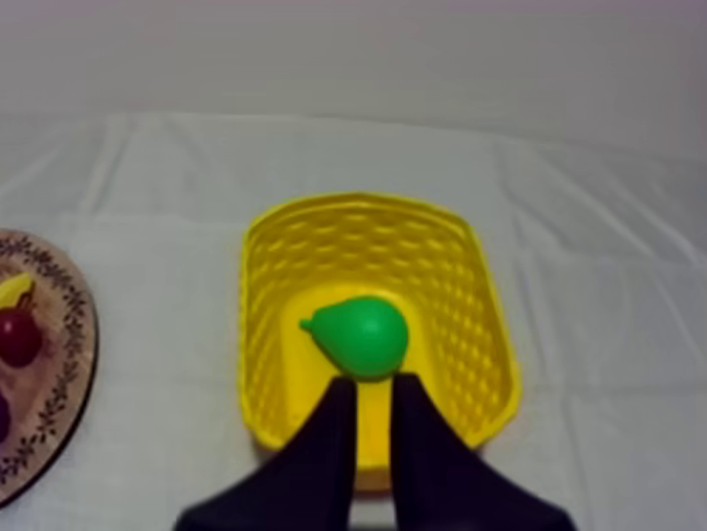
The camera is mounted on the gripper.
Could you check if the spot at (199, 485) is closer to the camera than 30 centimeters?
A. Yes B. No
B
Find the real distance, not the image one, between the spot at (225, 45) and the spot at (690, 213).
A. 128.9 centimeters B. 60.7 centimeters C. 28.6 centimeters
B
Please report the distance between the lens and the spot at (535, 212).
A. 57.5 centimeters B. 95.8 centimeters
A
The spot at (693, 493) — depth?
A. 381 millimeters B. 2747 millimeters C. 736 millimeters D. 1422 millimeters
A
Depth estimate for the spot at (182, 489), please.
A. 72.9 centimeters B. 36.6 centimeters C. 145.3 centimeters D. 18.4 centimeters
B
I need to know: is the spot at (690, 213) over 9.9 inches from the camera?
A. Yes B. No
A
